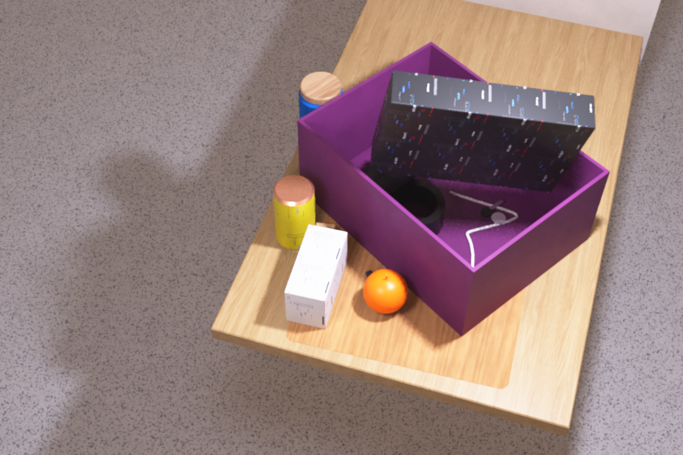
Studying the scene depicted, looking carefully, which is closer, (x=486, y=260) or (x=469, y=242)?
(x=486, y=260)

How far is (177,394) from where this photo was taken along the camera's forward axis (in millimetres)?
2164

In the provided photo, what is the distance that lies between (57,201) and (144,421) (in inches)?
27.01

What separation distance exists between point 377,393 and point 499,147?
87.6 cm

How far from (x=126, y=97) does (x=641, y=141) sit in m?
1.412

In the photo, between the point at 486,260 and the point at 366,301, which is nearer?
the point at 486,260

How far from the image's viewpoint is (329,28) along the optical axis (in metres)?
2.940

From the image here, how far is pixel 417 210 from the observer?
1699 millimetres

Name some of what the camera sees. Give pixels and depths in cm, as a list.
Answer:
- can (293, 210): 156.1 cm
- coin (498, 217): 168.0 cm

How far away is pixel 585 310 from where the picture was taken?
5.167ft

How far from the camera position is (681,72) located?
2828mm

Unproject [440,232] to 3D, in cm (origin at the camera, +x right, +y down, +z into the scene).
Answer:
(16.6, 0.9, 166.8)

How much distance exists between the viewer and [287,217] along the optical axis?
157.9cm

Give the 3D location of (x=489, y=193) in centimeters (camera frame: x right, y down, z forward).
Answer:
(25.7, -5.9, 172.4)

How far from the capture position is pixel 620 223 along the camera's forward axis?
8.125ft

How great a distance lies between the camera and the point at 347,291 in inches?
62.76

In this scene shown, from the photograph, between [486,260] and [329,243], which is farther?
[329,243]

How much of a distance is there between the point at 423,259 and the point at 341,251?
5.26 inches
